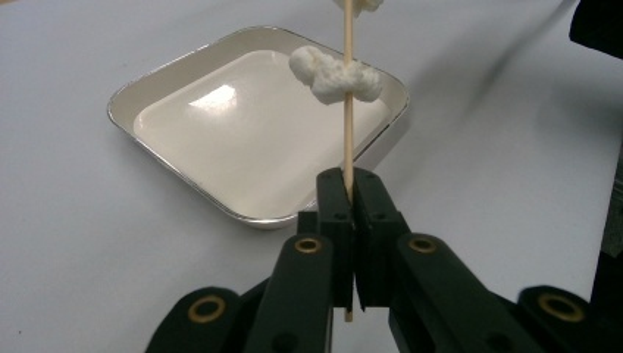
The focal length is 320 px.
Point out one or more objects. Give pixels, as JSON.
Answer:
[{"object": "thin wooden skewer", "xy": [348, 138]}]

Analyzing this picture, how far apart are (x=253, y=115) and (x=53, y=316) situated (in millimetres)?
147

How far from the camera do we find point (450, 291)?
56mm

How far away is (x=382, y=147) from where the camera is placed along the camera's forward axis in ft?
0.670

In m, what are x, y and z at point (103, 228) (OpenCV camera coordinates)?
(-0.105, 0.026, 0.159)

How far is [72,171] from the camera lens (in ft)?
0.593

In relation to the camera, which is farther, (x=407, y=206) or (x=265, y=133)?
(x=265, y=133)

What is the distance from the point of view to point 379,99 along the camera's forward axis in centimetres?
23.1

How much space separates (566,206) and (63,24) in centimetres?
41.6

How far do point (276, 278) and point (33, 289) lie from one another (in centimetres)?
14.2

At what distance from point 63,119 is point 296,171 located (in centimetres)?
15.9

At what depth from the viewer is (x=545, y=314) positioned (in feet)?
0.179

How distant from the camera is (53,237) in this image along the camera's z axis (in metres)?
0.155

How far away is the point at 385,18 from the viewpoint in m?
0.326

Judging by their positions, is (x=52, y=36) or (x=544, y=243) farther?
(x=52, y=36)

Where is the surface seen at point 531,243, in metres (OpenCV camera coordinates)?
(0.114, 0.035, 0.164)

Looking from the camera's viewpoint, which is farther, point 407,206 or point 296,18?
point 296,18

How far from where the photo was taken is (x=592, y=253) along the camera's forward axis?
16.2 cm
